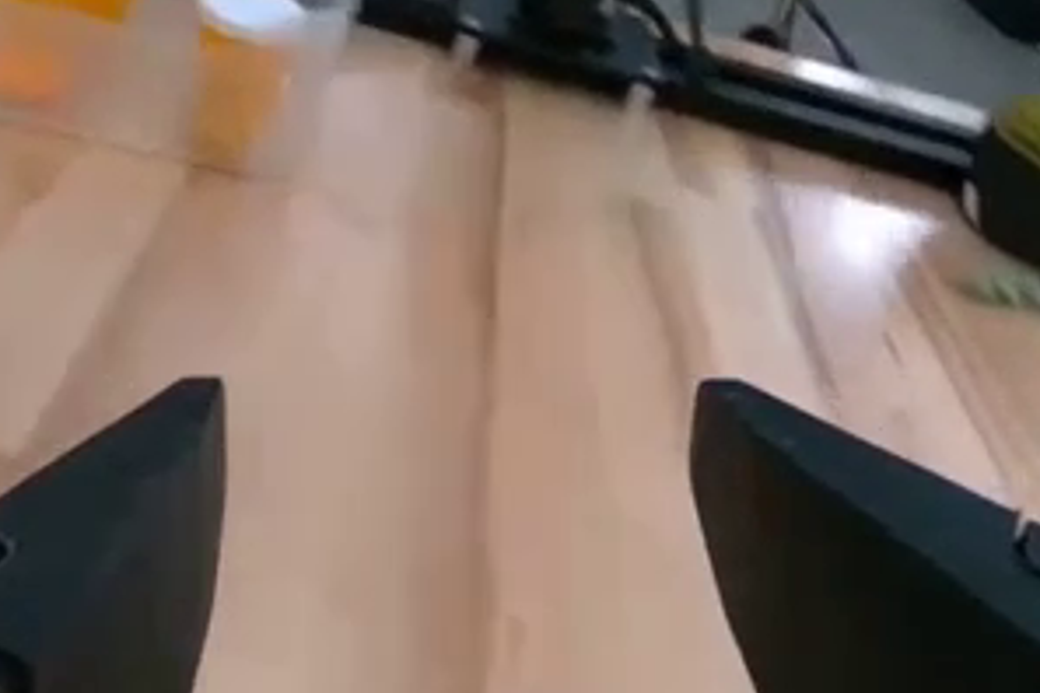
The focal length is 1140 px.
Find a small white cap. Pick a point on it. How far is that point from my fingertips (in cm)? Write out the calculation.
Where the fingertips would meet: at (479, 424), depth ≈ 10.9 cm
Small white cap: at (246, 12), depth ≈ 46.4 cm
Ahead = object depth − fingertip depth = 46.4 − 10.9 = 35.5 cm
Right of the fingertips ≈ -6.0 cm
Down from the fingertips ≈ -10.7 cm
Straight-line distance = √(ahead² + right² + down²) = √(35.5² + (-6.0)² + (-10.7)²) = 37.6 cm
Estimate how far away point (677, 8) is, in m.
0.734
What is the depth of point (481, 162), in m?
0.563
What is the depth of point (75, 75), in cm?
47.5
